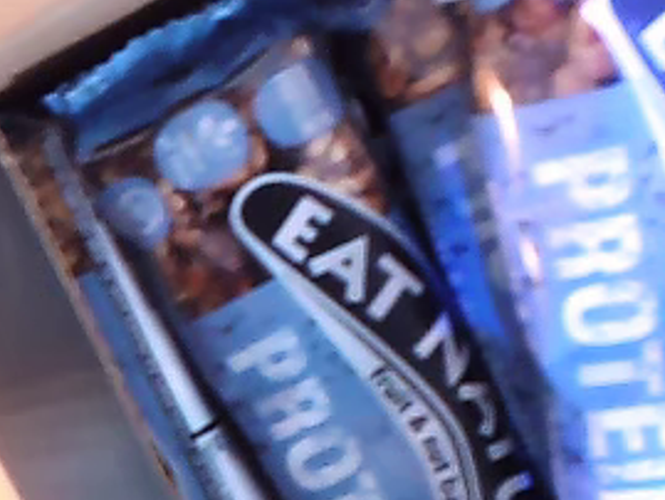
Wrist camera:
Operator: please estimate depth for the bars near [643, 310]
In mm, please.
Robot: About 140 millimeters
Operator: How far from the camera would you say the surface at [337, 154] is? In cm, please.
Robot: About 15.7 centimeters
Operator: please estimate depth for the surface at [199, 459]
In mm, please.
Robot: About 168 millimeters
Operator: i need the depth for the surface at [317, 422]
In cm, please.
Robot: About 16.4 centimeters
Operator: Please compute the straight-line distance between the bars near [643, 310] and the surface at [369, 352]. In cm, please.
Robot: About 3.9 centimeters
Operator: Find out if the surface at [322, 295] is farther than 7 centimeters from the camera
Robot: Yes
